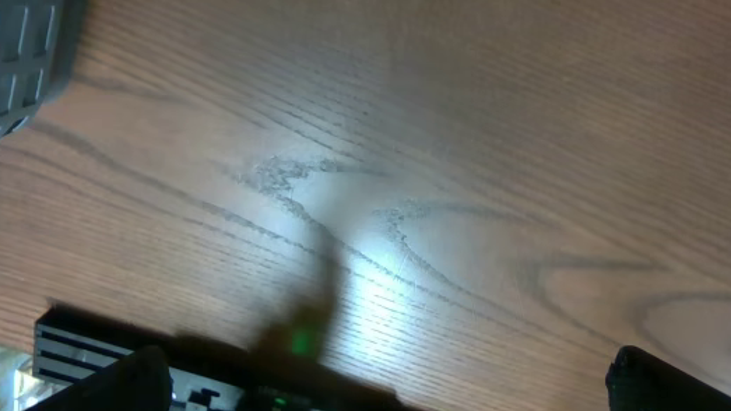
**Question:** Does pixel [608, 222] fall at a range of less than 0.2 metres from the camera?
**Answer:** Nope.

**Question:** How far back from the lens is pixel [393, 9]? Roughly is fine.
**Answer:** 0.28 metres.

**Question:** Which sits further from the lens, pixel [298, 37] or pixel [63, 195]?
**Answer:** Pixel [63, 195].

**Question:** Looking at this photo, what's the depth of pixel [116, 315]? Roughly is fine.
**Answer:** 0.39 metres.

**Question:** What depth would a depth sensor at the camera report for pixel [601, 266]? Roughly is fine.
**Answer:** 0.34 metres.

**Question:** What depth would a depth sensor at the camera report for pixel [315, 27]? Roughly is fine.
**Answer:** 0.29 metres.

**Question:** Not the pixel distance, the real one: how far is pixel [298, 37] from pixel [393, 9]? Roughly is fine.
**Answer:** 0.06 metres.

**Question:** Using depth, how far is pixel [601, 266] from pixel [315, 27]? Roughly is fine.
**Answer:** 0.27 metres.

